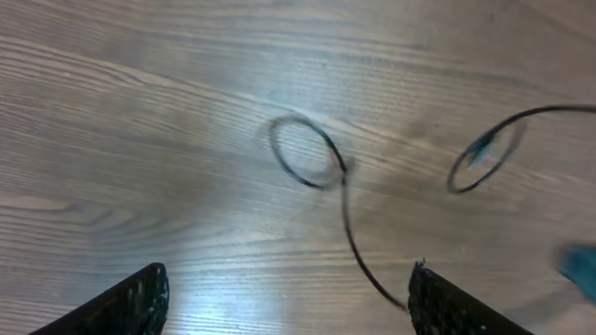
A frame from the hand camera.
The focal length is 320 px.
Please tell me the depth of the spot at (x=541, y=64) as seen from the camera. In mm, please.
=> 468 millimeters
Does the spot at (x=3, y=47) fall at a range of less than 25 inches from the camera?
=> Yes
